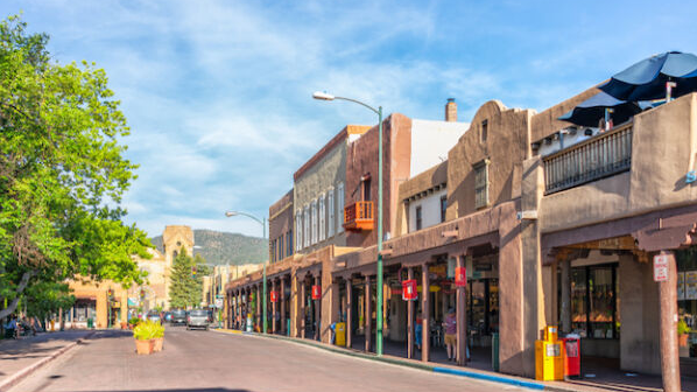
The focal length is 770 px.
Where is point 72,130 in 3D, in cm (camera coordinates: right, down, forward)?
(-1113, -265, 3124)

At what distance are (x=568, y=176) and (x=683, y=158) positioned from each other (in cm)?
447

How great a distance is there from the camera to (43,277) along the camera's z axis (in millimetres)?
38306

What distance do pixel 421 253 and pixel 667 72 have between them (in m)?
11.2

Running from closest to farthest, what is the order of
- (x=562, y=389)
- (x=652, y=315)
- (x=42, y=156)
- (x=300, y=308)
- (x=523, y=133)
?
1. (x=562, y=389)
2. (x=652, y=315)
3. (x=523, y=133)
4. (x=42, y=156)
5. (x=300, y=308)

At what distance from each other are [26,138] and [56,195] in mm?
2295

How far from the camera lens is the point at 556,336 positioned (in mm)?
18504

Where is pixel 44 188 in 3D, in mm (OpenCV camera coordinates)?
(-10721, -263, 27257)

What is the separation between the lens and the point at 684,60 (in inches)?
683

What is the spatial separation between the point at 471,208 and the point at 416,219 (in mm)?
6800

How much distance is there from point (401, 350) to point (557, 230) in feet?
47.9

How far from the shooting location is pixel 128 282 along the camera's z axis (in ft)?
138

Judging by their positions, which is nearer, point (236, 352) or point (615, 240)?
point (615, 240)

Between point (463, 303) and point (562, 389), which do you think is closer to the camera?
point (562, 389)

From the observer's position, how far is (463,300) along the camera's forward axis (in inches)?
908

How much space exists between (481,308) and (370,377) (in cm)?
1557

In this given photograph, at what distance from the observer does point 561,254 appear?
62.6 feet

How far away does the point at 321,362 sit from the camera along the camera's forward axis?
2517 centimetres

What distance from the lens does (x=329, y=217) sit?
47521 mm

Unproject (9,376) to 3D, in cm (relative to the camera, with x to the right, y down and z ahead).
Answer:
(-801, 426, 1814)

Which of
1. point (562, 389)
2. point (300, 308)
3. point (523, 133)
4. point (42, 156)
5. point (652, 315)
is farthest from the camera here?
point (300, 308)

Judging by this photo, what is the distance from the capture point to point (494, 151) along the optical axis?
26.2 m

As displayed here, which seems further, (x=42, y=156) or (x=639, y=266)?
(x=42, y=156)
